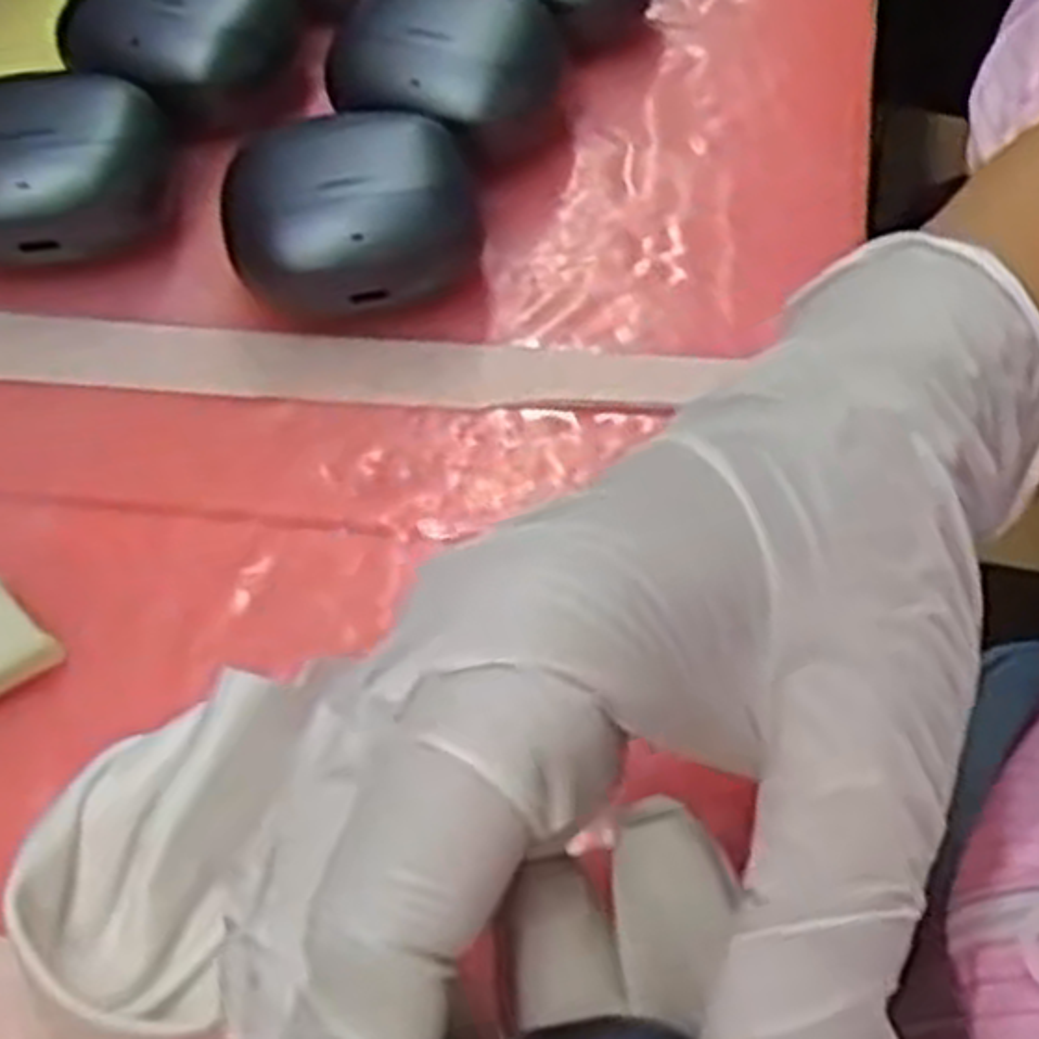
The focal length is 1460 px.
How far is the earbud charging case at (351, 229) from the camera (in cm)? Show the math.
Opposite edges: (221, 216), (480, 216)
Physical span ≈ 5.9 cm
Span in the image = 480 − 221 = 259 px
Depth = focal length × physical span / span in the image = 1460 × 5.9 / 259 = 33.3 cm
